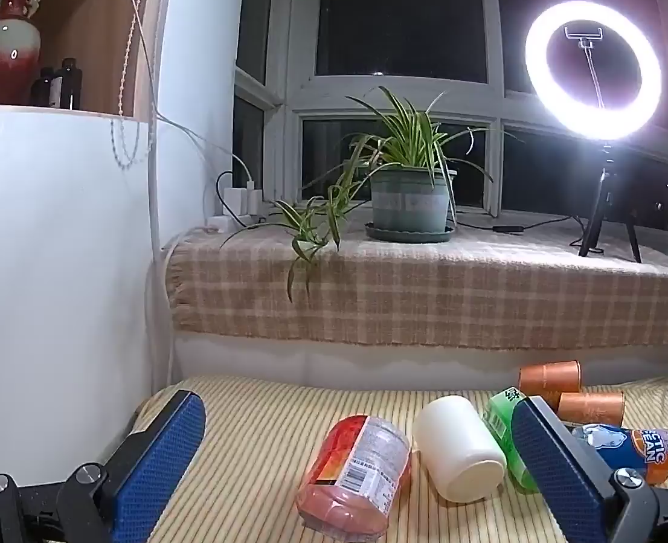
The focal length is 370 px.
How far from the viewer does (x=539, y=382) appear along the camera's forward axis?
411 mm

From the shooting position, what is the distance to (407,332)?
499mm

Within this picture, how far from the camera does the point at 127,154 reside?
0.434 metres

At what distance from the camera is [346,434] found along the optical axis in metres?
0.296

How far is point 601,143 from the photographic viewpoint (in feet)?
1.598

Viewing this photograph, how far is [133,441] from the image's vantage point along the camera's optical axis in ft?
0.262

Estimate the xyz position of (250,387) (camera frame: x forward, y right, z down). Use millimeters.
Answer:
(509, -122, 165)

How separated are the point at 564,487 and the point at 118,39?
2.090 ft

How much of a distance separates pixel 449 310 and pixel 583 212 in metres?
1.023

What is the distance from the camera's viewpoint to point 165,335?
53.6cm

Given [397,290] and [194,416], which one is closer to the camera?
[194,416]

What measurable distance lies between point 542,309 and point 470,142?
0.837 m

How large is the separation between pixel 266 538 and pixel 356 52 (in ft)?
4.223

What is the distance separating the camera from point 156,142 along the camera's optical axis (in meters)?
0.492

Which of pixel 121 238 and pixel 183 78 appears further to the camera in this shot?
pixel 183 78

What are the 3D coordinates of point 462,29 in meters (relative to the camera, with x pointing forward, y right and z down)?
(1.025, 0.425, -0.837)

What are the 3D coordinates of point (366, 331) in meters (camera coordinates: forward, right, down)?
(0.504, 0.044, 0.082)

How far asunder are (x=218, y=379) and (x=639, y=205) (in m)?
1.537

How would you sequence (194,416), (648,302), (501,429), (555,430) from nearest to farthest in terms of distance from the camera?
(555,430)
(194,416)
(501,429)
(648,302)

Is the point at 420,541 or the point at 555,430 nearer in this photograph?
the point at 555,430

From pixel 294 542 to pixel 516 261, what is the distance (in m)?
0.425

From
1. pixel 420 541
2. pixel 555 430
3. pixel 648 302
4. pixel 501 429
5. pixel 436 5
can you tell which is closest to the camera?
pixel 555 430

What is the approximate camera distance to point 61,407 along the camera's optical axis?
31.2 cm
